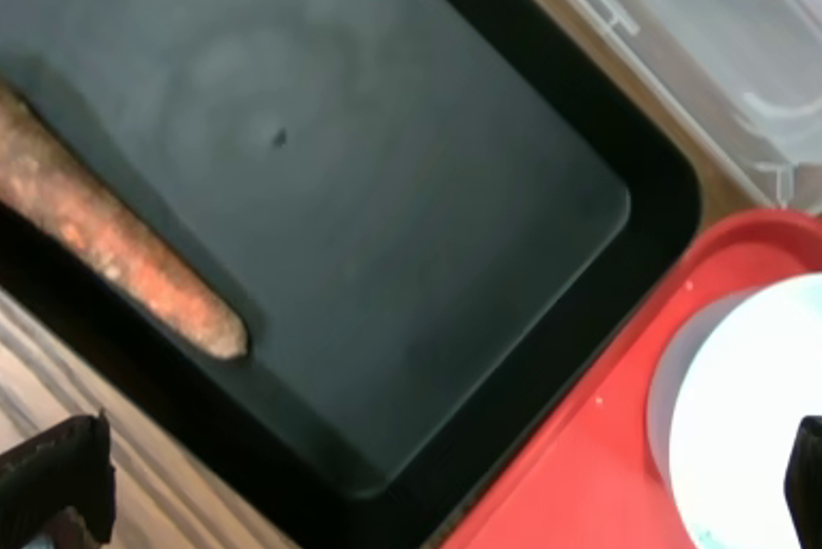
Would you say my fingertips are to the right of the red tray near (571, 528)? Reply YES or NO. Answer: NO.
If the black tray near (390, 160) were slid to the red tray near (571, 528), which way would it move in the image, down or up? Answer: Down.
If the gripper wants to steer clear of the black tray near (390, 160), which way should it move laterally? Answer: Right.
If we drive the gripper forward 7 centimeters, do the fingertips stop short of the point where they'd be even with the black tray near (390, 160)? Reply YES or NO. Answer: YES.
